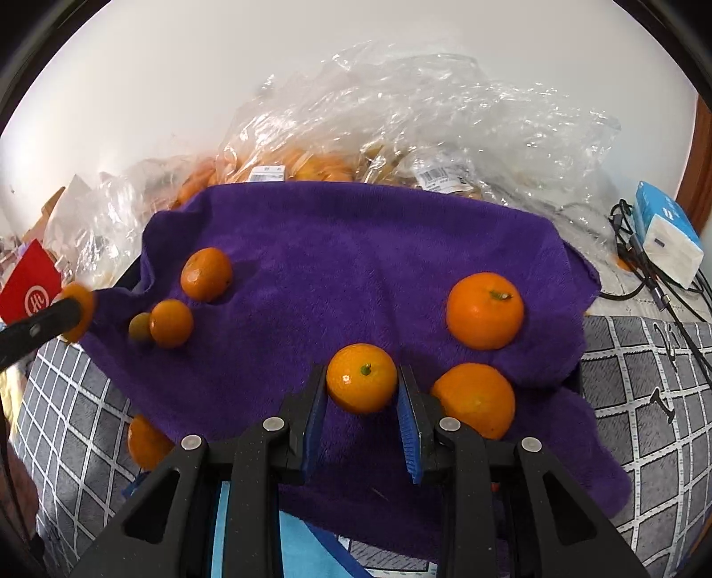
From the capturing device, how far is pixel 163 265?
7.77 inches

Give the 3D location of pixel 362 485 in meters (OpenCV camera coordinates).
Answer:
(0.000, 0.082, 0.102)

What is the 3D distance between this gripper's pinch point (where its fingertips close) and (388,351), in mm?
23

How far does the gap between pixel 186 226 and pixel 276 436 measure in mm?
242

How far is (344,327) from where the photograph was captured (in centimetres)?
15.8

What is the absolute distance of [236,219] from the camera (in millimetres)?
239

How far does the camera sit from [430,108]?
0.724ft

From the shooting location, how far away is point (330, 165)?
0.824 ft

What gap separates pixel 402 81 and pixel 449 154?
11.4 cm

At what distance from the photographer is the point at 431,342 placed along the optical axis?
146 millimetres

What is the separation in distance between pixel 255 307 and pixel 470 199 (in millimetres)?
169

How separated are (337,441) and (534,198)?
265 millimetres

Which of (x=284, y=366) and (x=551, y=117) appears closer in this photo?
(x=284, y=366)

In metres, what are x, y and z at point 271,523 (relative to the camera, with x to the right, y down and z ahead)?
(-0.020, 0.048, 0.043)

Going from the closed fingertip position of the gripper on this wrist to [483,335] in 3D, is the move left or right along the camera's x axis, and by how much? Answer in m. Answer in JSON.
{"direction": "right", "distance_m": 0.058}

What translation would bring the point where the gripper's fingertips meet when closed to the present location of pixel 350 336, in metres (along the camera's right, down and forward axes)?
(-0.007, -0.017, 0.025)

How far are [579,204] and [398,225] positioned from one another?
208 mm

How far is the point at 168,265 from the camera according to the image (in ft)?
0.665

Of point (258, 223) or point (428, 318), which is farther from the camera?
point (258, 223)

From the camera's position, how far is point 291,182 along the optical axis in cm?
22.1

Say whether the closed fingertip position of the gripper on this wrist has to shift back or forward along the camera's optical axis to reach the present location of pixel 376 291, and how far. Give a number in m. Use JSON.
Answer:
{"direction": "forward", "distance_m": 0.043}

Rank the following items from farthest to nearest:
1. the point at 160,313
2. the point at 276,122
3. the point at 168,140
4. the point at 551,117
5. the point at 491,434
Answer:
the point at 168,140, the point at 276,122, the point at 551,117, the point at 160,313, the point at 491,434

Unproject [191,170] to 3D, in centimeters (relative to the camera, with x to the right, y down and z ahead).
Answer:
(-21.8, -17.0, 27.1)

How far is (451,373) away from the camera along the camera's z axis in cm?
11.0

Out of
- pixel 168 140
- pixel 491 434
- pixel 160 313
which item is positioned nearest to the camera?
pixel 491 434

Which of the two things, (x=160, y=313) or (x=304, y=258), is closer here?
(x=160, y=313)

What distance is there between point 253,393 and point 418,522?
10.6cm
